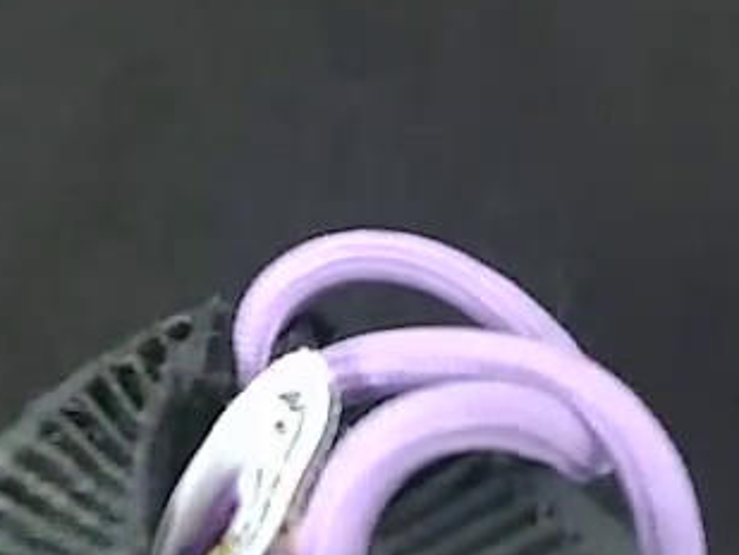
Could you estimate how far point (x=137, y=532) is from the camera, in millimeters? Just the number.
96

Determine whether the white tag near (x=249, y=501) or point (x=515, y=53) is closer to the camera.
white tag near (x=249, y=501)

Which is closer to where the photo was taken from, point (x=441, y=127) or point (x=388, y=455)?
point (x=388, y=455)

